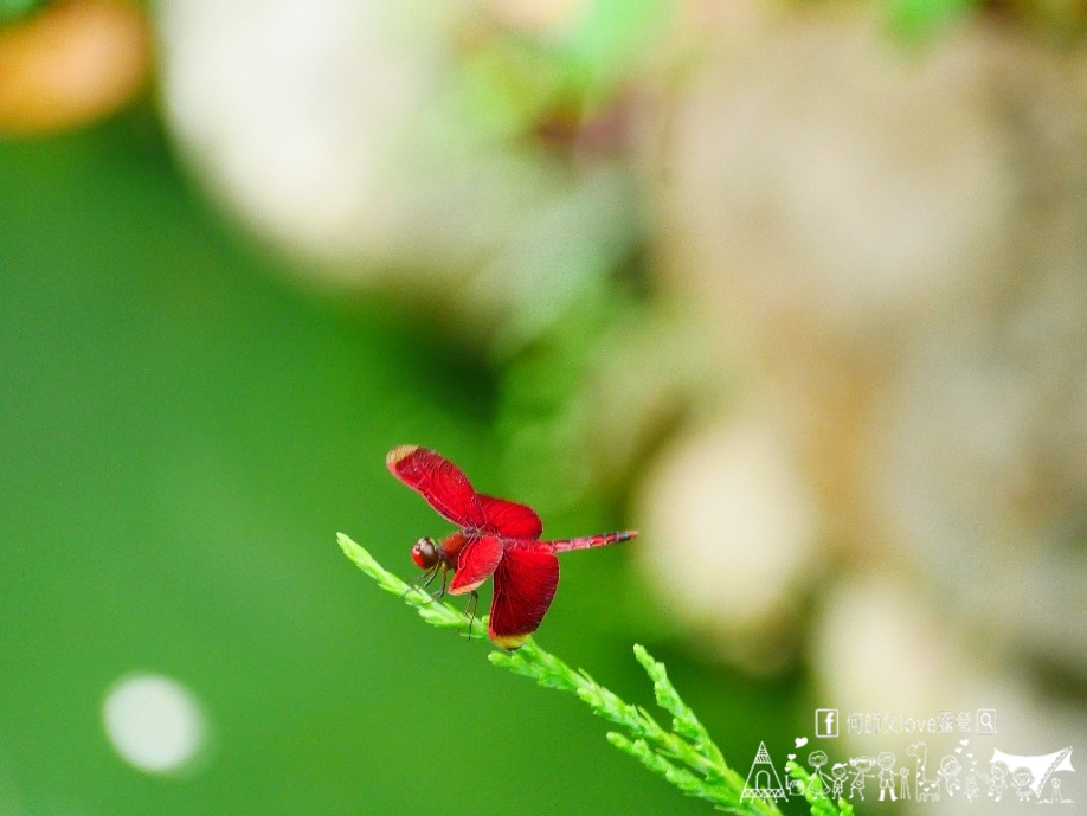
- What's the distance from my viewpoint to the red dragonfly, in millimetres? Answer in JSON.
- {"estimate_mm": 246}
